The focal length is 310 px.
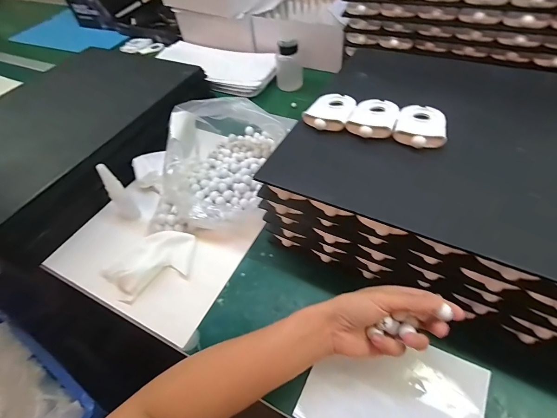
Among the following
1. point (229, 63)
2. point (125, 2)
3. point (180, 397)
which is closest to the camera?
point (180, 397)

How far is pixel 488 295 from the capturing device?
33.6cm

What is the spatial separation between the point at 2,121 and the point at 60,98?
15.3 cm

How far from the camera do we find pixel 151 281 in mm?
446

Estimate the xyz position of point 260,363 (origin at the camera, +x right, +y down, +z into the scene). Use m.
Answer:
(-0.019, 0.157, 0.318)

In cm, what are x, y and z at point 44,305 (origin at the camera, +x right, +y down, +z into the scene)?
(-71.5, 29.5, 95.2)

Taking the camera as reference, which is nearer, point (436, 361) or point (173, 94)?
point (436, 361)

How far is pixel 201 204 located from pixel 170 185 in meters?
0.058

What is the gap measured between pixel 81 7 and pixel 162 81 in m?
0.820

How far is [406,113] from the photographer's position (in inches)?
16.67

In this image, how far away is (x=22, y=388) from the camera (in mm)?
621

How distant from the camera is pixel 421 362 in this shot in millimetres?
358

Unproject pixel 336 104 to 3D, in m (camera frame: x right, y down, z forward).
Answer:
(0.085, -0.152, 0.455)

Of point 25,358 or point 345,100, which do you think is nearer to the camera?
point 345,100

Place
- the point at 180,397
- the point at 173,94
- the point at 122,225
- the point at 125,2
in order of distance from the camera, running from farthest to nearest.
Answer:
the point at 125,2 → the point at 173,94 → the point at 122,225 → the point at 180,397

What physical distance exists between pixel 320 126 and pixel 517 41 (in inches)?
13.49

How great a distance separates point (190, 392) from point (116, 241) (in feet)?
0.980

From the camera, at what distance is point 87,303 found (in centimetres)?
104.4

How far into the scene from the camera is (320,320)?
0.324m

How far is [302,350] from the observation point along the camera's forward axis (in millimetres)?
322

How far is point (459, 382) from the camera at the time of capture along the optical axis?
0.346 metres

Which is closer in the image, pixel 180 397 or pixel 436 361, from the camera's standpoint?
pixel 180 397

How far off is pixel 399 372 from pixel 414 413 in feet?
0.130
